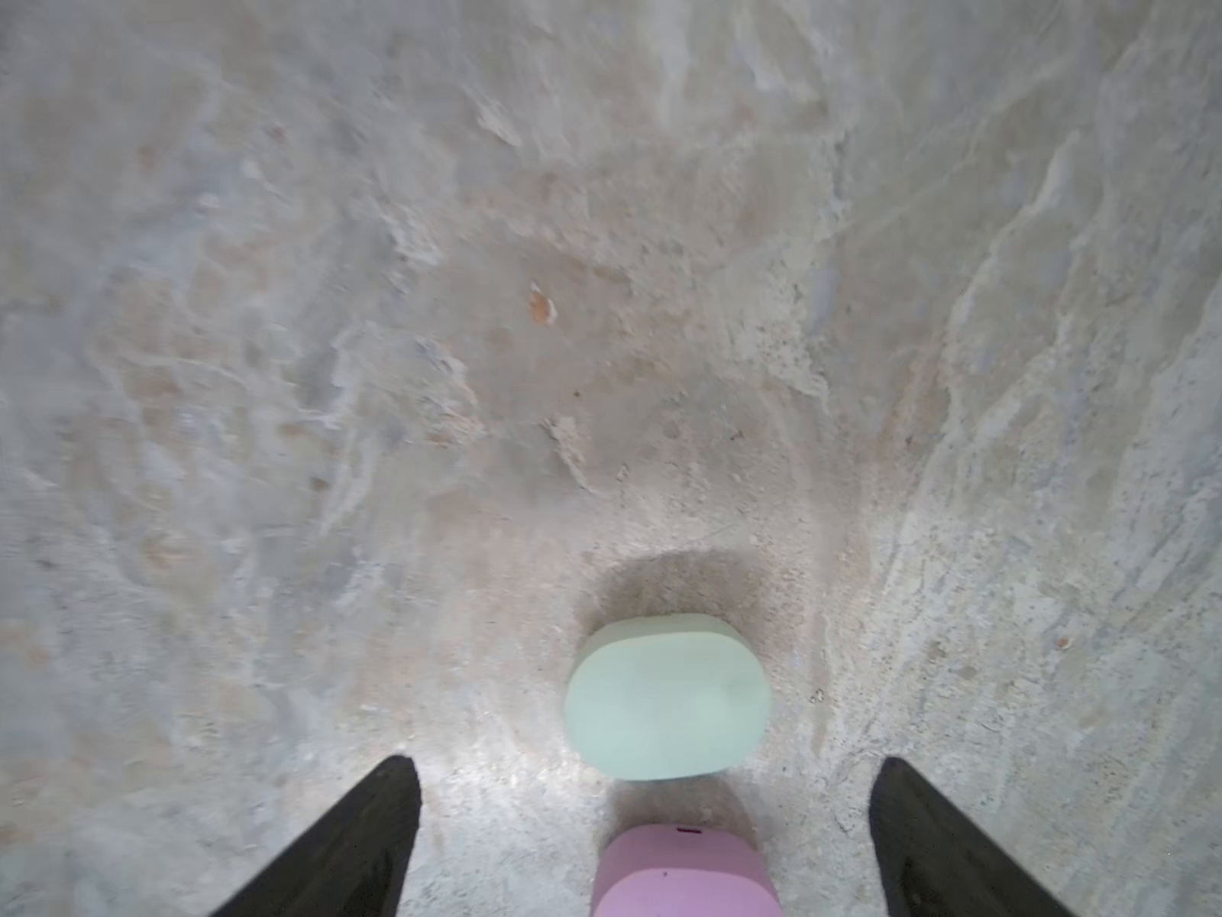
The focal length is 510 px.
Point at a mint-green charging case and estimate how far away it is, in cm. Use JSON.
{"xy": [667, 704], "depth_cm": 14.7}
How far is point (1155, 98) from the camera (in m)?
0.164
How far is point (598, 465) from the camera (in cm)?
16.6
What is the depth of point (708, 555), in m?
0.170
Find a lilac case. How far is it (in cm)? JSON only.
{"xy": [672, 870], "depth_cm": 15.4}
